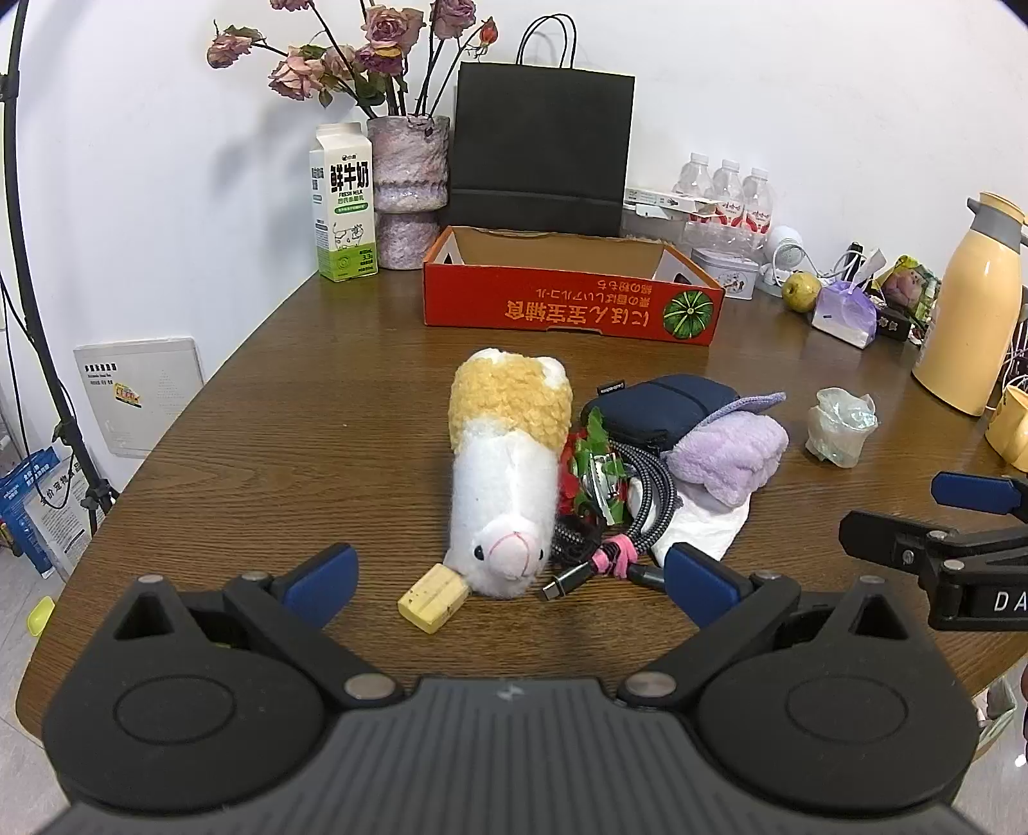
In a largest-first ranking, would it be wrong to place the white plush toy at pixel x=508, y=401 ahead of the small yellow block at pixel x=441, y=593?
(1) no
(2) yes

1

Which would need the larger protective sleeve, the white plush toy at pixel x=508, y=401 or the small yellow block at pixel x=441, y=593?
(1) the white plush toy
(2) the small yellow block

1

